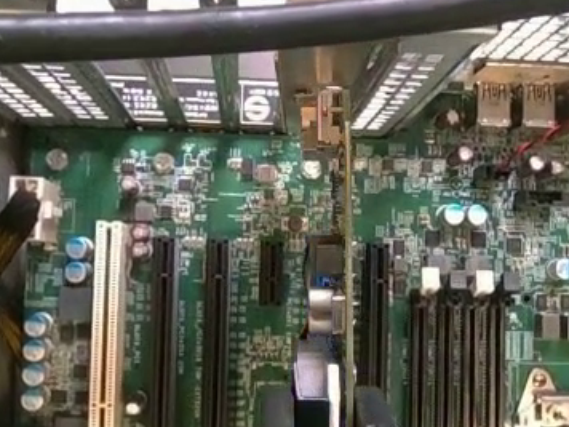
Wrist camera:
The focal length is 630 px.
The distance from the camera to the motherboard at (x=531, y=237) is 0.255 m.
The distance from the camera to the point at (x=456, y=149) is 0.257 m.
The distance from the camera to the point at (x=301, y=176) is 0.253 m.
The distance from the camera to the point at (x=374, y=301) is 0.241 m.
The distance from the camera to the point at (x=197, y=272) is 0.246 m.
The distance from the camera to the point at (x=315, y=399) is 0.140 m.
